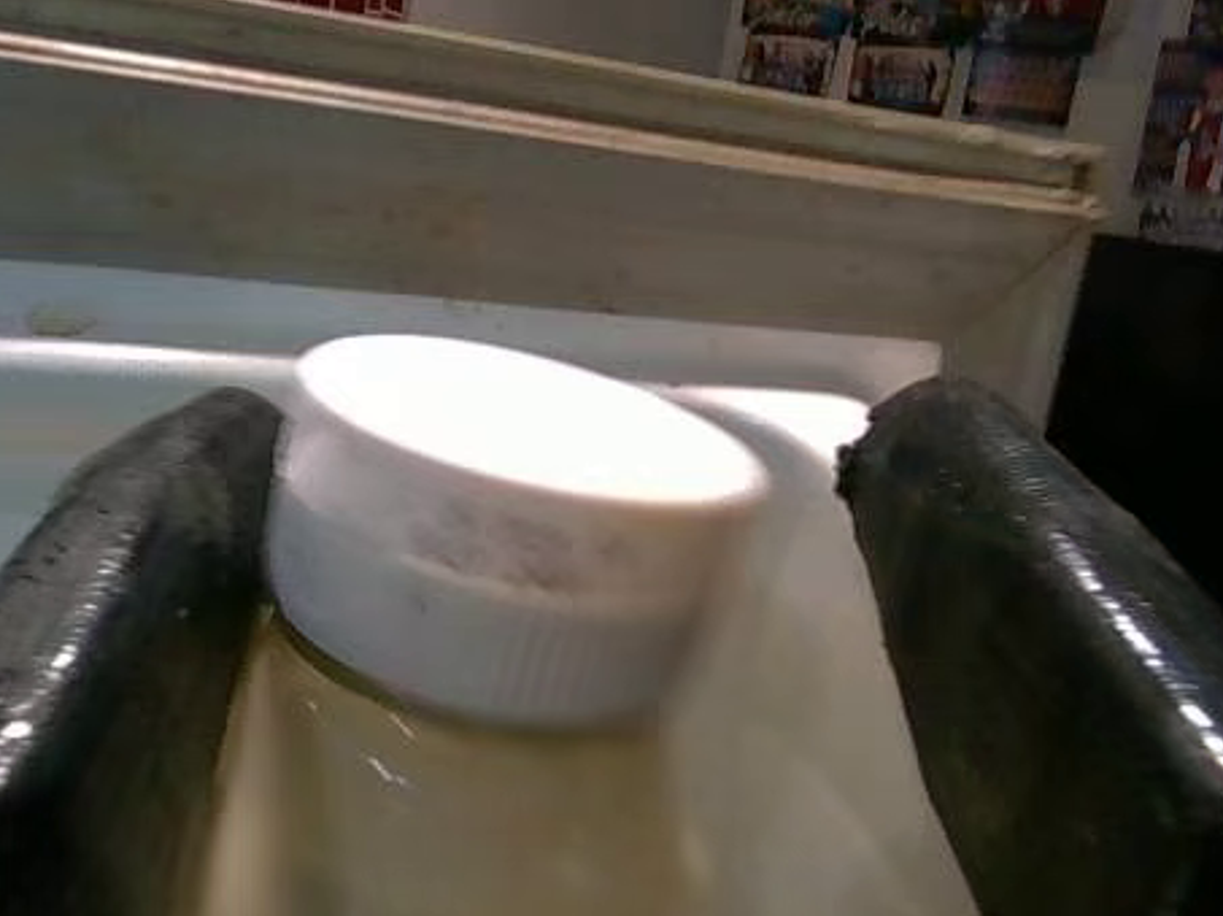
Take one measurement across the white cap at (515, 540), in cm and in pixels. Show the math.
Physical size ≈ 3.4 cm
Edges: (277, 478), (702, 590)
Size in the image = sqrt((702 - 277)^2 + (590 - 478)^2) = 440 px
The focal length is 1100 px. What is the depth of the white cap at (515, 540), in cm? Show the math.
Depth = focal length * physical size / size in the image = 1100 * 3.4 / 440 = 8.5 cm
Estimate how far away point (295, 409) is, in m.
0.087
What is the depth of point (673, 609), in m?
0.083
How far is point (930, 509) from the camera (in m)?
0.080
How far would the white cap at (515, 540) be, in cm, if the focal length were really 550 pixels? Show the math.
Depth = focal length * physical size / size in the image = 550 * 3.4 / 440 = 4.2 cm
